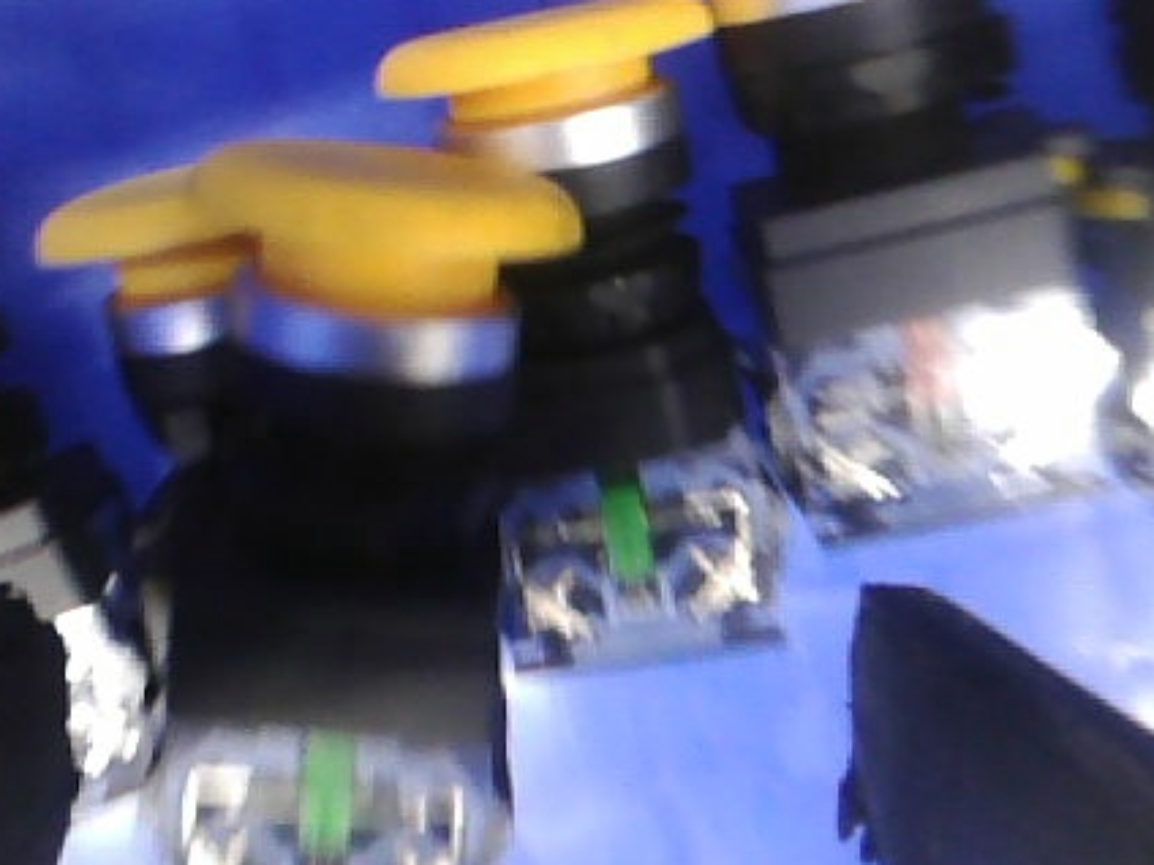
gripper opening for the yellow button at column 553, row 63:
1 cm.
